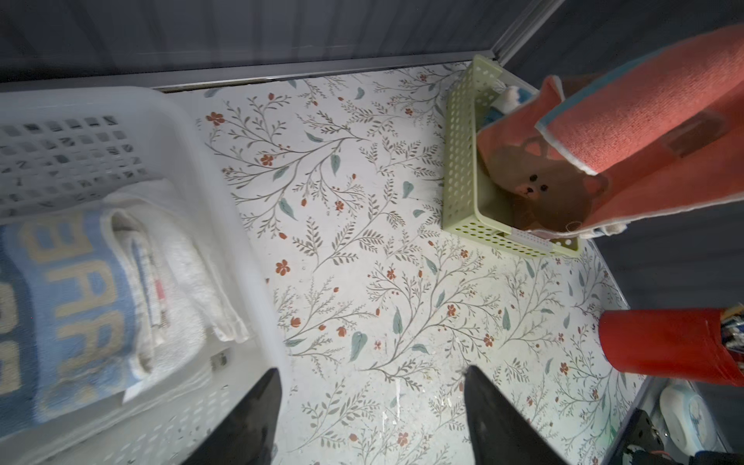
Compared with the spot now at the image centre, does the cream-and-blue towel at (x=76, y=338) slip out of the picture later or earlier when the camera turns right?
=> Earlier
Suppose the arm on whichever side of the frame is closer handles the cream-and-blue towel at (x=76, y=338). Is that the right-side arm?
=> No
